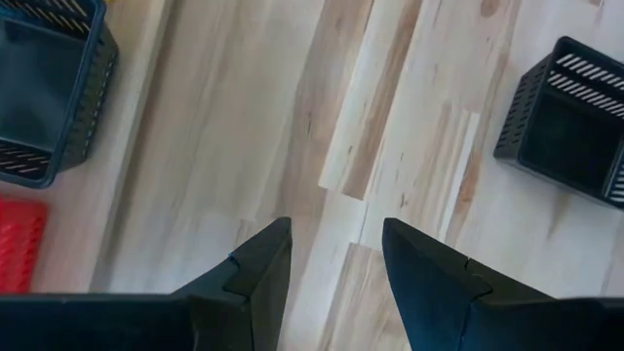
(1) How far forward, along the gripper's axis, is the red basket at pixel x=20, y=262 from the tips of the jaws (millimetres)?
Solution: Moving straight along its axis, the tool tip reaches the level of the red basket at pixel x=20, y=262 after 77 millimetres.
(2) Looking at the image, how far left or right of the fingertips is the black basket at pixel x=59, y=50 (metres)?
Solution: The off-center distance of the black basket at pixel x=59, y=50 from the gripper centerline is 0.199 metres to the left.
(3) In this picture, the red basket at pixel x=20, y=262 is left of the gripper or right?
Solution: To bring the tool in line with the red basket at pixel x=20, y=262, nudge it left.
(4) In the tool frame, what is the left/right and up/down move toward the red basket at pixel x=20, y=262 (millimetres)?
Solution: Aligning the claw with the red basket at pixel x=20, y=262 in the gripper's frame takes 203 millimetres to the left and 67 millimetres down.
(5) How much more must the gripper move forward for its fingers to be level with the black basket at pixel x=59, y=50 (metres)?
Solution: The forward offset of the black basket at pixel x=59, y=50 from the gripper's fingertips along the approach axis is 0.152 metres.
